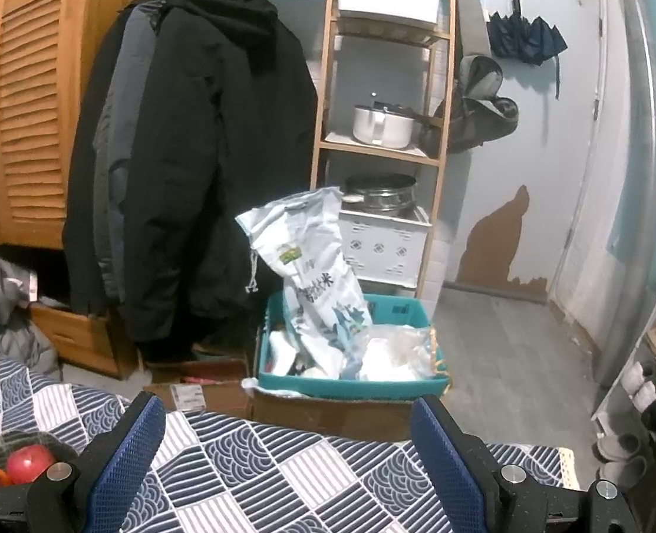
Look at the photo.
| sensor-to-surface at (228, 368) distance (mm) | 873 |
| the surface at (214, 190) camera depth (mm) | 655 |
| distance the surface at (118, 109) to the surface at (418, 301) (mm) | 760 |
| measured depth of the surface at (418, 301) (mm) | 837 |
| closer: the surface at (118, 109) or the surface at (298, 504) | surface at (298, 504) |
